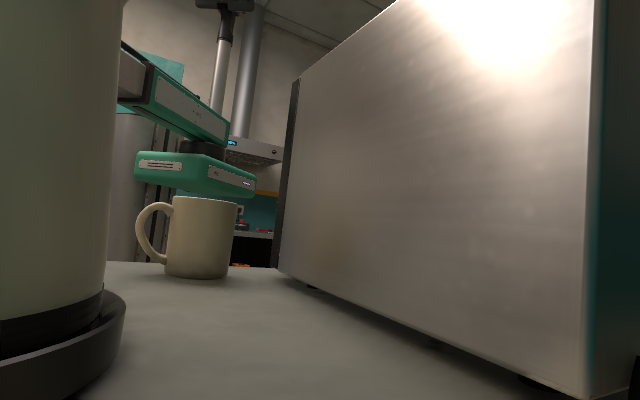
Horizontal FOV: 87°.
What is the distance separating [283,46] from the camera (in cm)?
314.0

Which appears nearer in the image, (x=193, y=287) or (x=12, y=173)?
(x=12, y=173)

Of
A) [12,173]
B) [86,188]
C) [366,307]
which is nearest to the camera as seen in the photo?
[12,173]

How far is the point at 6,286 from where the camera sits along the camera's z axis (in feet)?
0.380

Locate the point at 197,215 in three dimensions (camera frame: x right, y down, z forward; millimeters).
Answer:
(-143, 18, 396)

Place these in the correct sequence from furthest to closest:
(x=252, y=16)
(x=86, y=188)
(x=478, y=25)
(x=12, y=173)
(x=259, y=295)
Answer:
(x=252, y=16), (x=259, y=295), (x=478, y=25), (x=86, y=188), (x=12, y=173)

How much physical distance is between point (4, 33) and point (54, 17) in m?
0.022

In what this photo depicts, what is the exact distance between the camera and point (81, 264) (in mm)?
146

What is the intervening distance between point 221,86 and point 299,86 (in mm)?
922

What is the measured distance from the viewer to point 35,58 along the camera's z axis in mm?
126

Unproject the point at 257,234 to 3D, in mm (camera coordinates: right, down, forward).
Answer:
(-442, 244, 2401)

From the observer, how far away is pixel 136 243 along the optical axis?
105.2cm

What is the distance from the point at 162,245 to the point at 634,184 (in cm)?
121.2

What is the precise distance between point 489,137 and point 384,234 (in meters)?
0.109

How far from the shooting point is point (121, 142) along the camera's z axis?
1035mm

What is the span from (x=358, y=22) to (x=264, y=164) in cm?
146.1

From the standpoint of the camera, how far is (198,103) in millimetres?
966

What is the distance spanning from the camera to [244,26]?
2796mm

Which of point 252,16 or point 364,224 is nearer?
point 364,224

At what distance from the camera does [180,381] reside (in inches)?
6.05

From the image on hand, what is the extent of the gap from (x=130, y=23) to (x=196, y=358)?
3.049 meters

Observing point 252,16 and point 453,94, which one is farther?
point 252,16

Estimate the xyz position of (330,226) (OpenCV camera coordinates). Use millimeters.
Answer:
(11, 27, 351)
